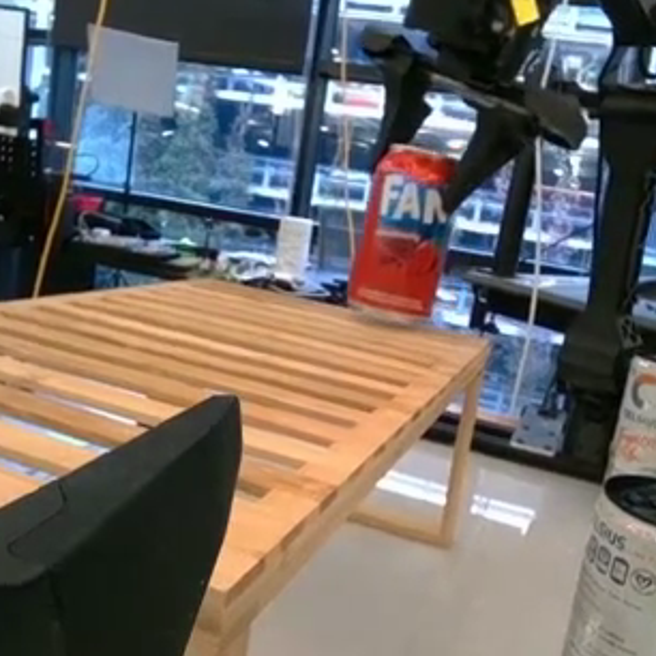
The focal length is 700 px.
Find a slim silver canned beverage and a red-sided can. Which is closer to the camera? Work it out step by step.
Slim silver canned beverage: pixel (646, 607), depth ~ 27.6 cm
Red-sided can: pixel (397, 264), depth ~ 49.6 cm
Compare the depths: 27.6 < 49.6
Closer: slim silver canned beverage
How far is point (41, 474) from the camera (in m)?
0.201
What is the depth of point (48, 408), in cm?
24.9
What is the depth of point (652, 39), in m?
0.629
